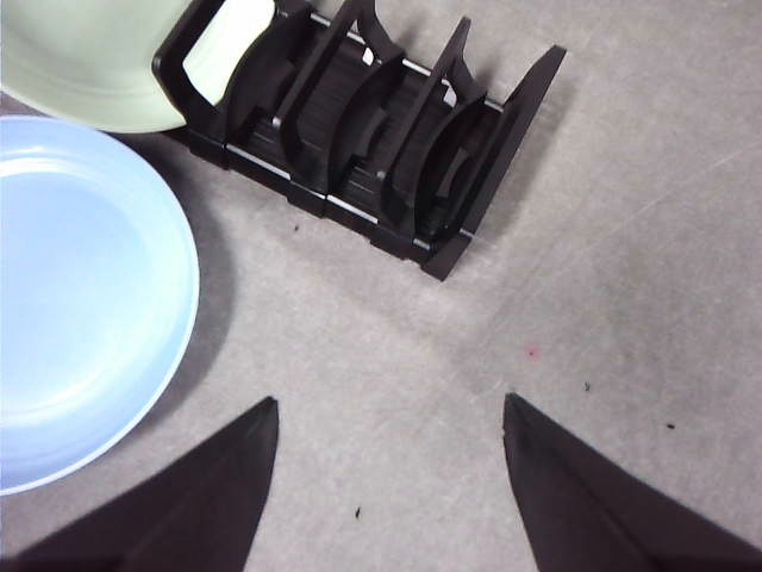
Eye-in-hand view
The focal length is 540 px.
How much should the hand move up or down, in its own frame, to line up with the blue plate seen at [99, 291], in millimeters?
down by 39 mm
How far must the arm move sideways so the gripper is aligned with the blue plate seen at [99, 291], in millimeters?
left by 161 mm
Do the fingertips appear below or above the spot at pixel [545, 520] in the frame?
above
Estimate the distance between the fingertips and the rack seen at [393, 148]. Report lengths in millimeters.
164 mm
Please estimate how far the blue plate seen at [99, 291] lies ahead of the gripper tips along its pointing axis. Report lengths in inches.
6.8 in
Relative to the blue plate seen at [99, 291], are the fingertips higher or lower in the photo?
lower
